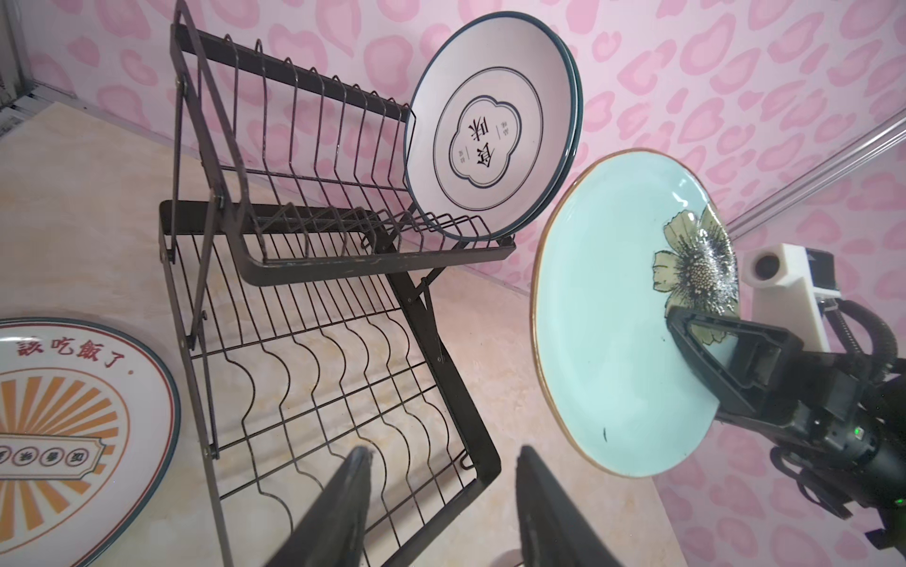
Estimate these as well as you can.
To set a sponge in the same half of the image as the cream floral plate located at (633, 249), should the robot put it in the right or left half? right
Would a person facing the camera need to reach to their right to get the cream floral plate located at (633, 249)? no
